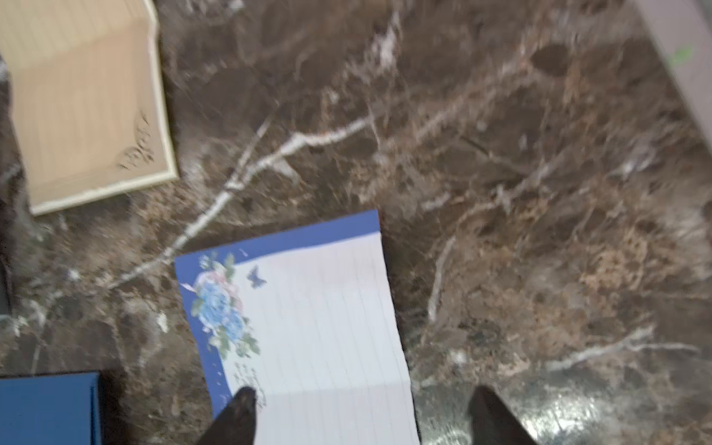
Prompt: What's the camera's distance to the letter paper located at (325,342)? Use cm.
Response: It's 19.9 cm away.

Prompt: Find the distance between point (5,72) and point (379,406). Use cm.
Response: 33.5 cm or so.

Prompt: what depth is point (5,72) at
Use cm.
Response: 26.0 cm.

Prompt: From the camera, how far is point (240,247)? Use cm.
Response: Point (240,247) sits about 20.5 cm away.

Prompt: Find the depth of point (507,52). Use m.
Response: Looks like 0.169 m.

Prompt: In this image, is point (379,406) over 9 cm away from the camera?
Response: yep

